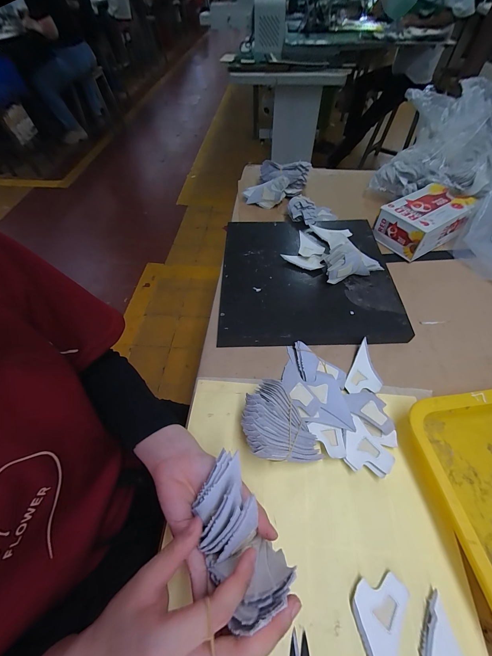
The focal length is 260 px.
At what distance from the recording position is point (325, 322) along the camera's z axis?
405 mm

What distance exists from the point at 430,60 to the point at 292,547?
223.6 centimetres

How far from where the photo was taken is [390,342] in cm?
40.3

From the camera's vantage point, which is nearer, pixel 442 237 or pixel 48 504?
pixel 48 504

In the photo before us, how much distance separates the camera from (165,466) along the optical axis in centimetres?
26.0

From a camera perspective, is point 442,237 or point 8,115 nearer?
point 442,237

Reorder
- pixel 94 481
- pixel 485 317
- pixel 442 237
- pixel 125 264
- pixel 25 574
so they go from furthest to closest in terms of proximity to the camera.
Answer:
pixel 125 264 > pixel 442 237 > pixel 485 317 > pixel 94 481 > pixel 25 574

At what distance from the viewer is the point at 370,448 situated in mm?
313

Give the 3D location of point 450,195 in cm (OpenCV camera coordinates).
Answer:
(39.8, -25.7, 49.5)

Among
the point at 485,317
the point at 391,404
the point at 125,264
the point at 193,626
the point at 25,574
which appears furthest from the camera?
the point at 125,264

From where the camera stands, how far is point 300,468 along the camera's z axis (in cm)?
31.1

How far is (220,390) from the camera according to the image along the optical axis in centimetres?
37.3

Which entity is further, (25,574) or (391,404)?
(391,404)

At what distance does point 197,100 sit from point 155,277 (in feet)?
5.506

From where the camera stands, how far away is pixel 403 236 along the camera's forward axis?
487 millimetres

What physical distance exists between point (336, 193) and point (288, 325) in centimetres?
54.1

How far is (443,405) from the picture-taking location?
0.308 meters

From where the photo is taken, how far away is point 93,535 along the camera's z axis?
0.318 meters

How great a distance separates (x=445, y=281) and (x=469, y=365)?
0.170 meters

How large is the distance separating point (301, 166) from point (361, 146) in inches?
60.85

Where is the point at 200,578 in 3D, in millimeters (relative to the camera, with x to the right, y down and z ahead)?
(-37, 205, 205)

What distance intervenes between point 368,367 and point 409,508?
0.576ft

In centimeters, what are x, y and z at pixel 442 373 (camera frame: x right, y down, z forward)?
(29.5, 6.8, 37.6)
